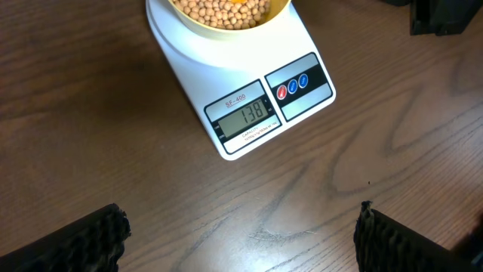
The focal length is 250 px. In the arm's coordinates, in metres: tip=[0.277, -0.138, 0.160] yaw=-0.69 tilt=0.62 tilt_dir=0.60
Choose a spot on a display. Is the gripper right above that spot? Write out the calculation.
Display: at (252, 112)
Spot straight below the gripper: (211, 189)
Gap right in the image: about 0.038 m
Gap up in the image: about 0.079 m
Image right, in the arm's axes = (cos(yaw), sin(yaw)) = (cos(-0.69), sin(-0.69)) = (0.771, -0.637)
Image up, in the arm's axes = (-sin(yaw), cos(yaw)) = (0.637, 0.771)
Move = gap right * image right + gap up * image up = 0.038 * (0.771, -0.637) + 0.079 * (0.637, 0.771) = (0.080, 0.037) m
Goal = tip + move = (0.277, -0.138) + (0.080, 0.037) = (0.357, -0.101) m
Distance to move = sqrt(0.080^2 + 0.037^2) = 0.088 m
Lined up (within 0.02 m)? 0.088 >= 0.02, so no
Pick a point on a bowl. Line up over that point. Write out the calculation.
Bowl: at (210, 32)
Spot straight below the gripper: (211, 189)
Gap right in the image: about -0.010 m
Gap up in the image: about 0.132 m
Image right, in the arm's axes = (cos(yaw), sin(yaw)) = (cos(-0.69), sin(-0.69)) = (0.771, -0.637)
Image up, in the arm's axes = (-sin(yaw), cos(yaw)) = (0.637, 0.771)
Move = gap right * image right + gap up * image up = -0.010 * (0.771, -0.637) + 0.132 * (0.637, 0.771) = (0.076, 0.108) m
Goal = tip + move = (0.277, -0.138) + (0.076, 0.108) = (0.353, -0.030) m
Distance to move = sqrt(0.076^2 + 0.108^2) = 0.132 m
Already lined up (within 0.02 m)? 0.132 >= 0.02, so no
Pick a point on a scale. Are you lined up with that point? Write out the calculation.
Scale: at (255, 81)
Spot straight below the gripper: (211, 189)
Gap right in the image: about 0.040 m
Gap up in the image: about 0.112 m
Image right, in the arm's axes = (cos(yaw), sin(yaw)) = (cos(-0.69), sin(-0.69)) = (0.771, -0.637)
Image up, in the arm's axes = (-sin(yaw), cos(yaw)) = (0.637, 0.771)
Move = gap right * image right + gap up * image up = 0.040 * (0.771, -0.637) + 0.112 * (0.637, 0.771) = (0.102, 0.061) m
Goal = tip + move = (0.277, -0.138) + (0.102, 0.061) = (0.379, -0.077) m
Distance to move = sqrt(0.102^2 + 0.061^2) = 0.119 m
Lined up (within 0.02 m)? 0.119 >= 0.02, so no
